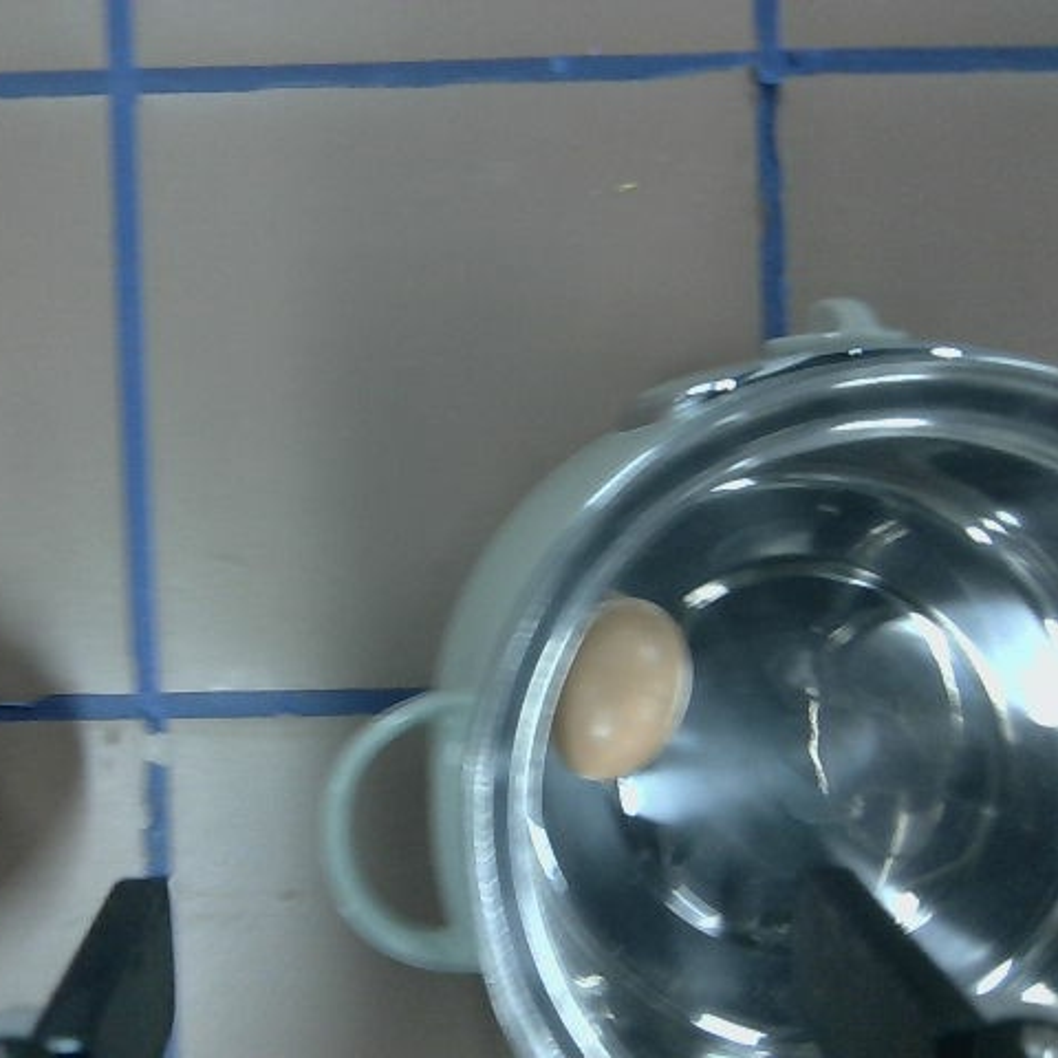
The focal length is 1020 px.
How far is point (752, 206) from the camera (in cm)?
41.2
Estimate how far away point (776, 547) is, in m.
0.365
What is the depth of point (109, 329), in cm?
41.9
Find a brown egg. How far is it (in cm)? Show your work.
Location: (622, 699)
Endpoints: (584, 774), (665, 612)
Size in the image = √((665 - 584)² + (774 - 612)²) = 181 px
Actual size ≈ 6.1 cm
Depth = focal length · actual size / size in the image = 1020 · 6.1 / 181 = 34.4 cm
